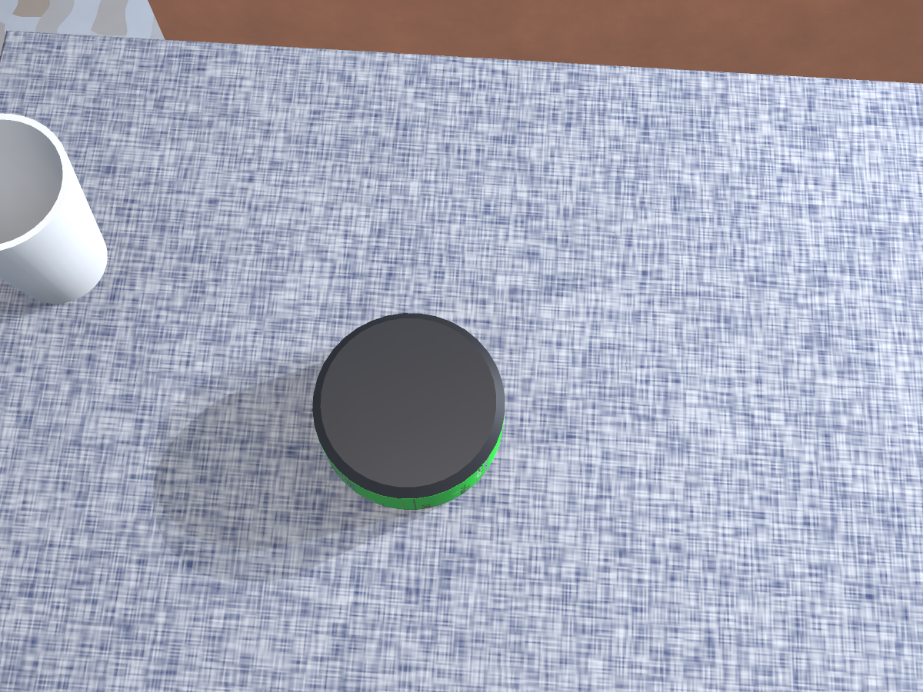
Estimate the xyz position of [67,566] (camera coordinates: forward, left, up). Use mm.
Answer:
(480, 176, -99)

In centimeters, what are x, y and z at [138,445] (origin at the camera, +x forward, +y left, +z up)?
(49.8, 15.0, -4.6)

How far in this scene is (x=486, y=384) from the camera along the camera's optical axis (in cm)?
47.1

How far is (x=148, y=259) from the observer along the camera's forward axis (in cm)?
52.8

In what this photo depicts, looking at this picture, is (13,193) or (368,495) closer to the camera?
(368,495)

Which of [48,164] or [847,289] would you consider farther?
[847,289]

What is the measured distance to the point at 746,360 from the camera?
51.2cm

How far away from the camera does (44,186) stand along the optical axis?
0.504m

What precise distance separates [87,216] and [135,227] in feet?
0.166

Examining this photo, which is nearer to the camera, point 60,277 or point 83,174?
point 60,277

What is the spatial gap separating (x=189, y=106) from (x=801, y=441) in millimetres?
349

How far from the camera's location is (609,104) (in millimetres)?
557

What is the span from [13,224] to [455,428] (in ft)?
0.783

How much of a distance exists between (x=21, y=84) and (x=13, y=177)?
91mm

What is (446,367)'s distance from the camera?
47.4 centimetres

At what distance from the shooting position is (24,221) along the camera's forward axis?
0.521 metres

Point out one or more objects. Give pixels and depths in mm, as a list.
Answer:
- can (409, 410): 467 mm

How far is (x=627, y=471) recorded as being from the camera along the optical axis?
0.494 metres
